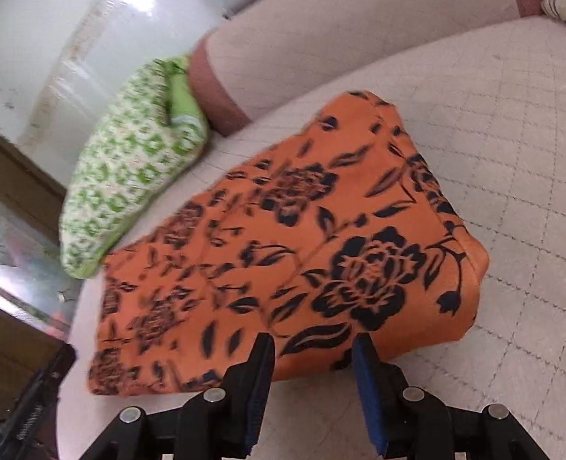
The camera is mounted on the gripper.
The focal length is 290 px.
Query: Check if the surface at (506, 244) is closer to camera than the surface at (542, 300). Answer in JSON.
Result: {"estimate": false}
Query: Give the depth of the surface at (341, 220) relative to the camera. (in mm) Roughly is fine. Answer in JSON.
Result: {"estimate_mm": 213}
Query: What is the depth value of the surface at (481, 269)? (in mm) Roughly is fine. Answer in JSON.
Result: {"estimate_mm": 119}
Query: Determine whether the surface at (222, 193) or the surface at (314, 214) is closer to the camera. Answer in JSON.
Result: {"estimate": "surface at (314, 214)"}
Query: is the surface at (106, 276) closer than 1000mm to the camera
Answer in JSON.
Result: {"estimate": true}
